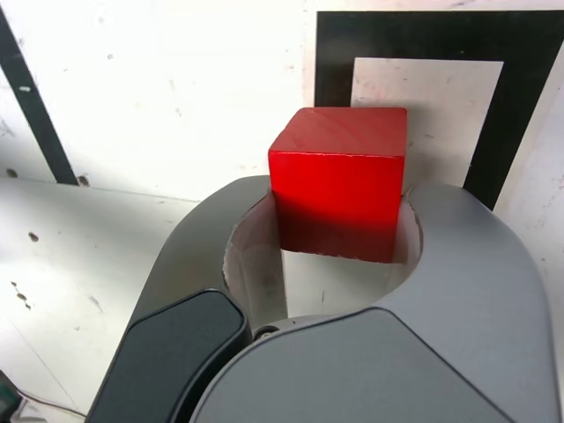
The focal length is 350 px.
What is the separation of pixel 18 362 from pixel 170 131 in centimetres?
50.1

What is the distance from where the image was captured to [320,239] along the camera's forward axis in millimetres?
117

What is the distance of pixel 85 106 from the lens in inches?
8.12

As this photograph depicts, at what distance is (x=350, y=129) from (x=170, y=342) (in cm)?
8.6

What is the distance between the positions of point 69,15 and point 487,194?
236mm

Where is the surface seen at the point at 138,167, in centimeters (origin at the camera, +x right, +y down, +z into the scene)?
(-9.2, -2.9, 22.4)

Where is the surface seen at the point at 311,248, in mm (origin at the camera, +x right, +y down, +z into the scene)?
(11, 13, 120)

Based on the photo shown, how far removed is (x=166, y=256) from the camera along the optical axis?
86 mm

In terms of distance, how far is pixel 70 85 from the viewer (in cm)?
20.0

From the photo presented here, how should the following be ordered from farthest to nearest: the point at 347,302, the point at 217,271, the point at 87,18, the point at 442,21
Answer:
the point at 347,302 > the point at 87,18 > the point at 442,21 > the point at 217,271

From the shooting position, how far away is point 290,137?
0.114m

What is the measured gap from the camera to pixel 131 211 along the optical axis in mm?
250

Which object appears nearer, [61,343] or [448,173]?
[448,173]

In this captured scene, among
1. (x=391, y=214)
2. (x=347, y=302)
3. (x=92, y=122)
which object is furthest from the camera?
(x=347, y=302)

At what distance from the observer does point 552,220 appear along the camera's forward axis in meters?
0.176

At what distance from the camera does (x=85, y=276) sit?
31.6 cm

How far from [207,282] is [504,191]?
16.4 centimetres

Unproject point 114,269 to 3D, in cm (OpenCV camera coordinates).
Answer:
(-14.4, 5.0, 29.8)

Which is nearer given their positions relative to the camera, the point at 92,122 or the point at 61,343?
the point at 92,122

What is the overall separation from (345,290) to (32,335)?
410 millimetres

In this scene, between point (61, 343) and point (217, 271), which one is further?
point (61, 343)

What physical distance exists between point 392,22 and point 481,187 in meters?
0.093

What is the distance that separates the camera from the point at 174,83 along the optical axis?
0.184 metres
